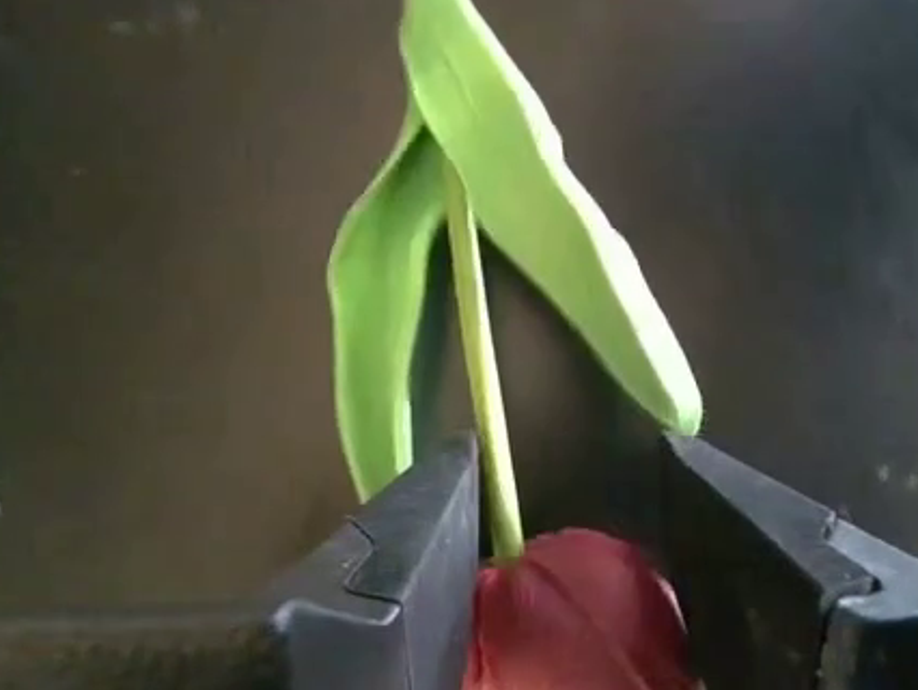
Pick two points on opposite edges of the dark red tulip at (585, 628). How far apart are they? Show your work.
Physical span ≈ 2.6 cm
Opposite edges: (475, 628), (684, 628)
Apparent span = 684 - 475 = 209 px
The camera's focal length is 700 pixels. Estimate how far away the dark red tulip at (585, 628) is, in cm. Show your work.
Depth = focal length · physical span / apparent span = 700 · 2.6 / 209 = 8.7 cm
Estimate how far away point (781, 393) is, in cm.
11.9
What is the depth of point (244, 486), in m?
0.122
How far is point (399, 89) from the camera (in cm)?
13.4
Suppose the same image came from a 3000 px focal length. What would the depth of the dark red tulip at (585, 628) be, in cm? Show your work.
Depth = focal length · physical span / apparent span = 3000 · 2.6 / 209 = 37.3 cm
